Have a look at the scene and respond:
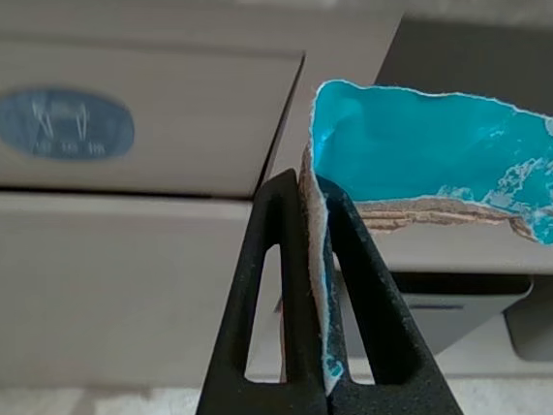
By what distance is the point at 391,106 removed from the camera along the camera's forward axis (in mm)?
112

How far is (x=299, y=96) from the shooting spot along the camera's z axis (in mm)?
436

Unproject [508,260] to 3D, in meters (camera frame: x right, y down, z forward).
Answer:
(0.267, 0.061, 0.733)

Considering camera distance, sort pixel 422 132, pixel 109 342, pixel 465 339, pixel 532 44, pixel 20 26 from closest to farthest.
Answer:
pixel 422 132, pixel 20 26, pixel 532 44, pixel 109 342, pixel 465 339

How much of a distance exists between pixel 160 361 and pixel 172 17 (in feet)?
2.110

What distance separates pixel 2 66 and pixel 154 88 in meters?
0.098

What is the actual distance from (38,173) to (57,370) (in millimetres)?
501

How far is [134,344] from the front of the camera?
844 mm

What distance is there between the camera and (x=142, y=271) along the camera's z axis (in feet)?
2.174

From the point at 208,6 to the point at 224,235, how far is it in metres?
0.286

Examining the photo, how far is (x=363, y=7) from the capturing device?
321 mm

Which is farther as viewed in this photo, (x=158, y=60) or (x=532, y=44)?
(x=532, y=44)

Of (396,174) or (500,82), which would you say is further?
(500,82)

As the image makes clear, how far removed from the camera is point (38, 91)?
0.418m

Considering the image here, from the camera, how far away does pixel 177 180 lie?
548mm

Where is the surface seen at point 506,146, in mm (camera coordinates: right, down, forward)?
(43, -11, 119)

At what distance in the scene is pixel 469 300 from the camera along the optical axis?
2.760ft

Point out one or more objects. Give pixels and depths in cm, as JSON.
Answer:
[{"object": "torn turquoise cardboard scrap", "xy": [459, 155], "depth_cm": 12.1}]
